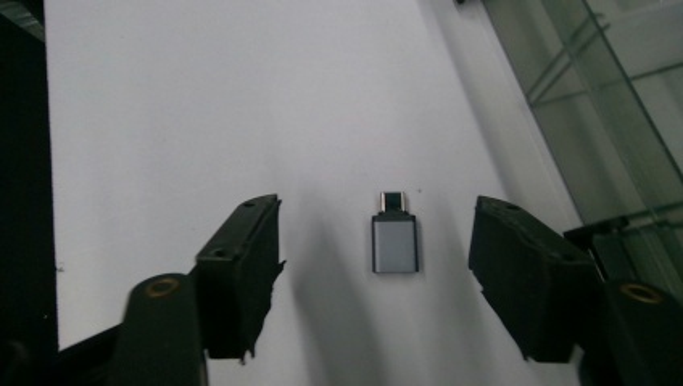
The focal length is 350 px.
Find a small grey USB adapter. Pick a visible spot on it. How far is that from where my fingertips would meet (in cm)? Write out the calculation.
Where the fingertips would meet: at (368, 213), depth ≈ 11.2 cm
Small grey USB adapter: at (395, 222), depth ≈ 11.3 cm
Forward = object depth - fingertip depth = 11.3 - 11.2 = 0.1 cm
Right of the fingertips ≈ 0.9 cm
Down from the fingertips ≈ 0.3 cm
Distance = √(forward² + right² + down²) = √(0.1² + 0.9² + 0.3²) = 1.0 cm
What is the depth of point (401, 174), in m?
0.124
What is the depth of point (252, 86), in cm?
13.8
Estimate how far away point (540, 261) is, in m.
0.065
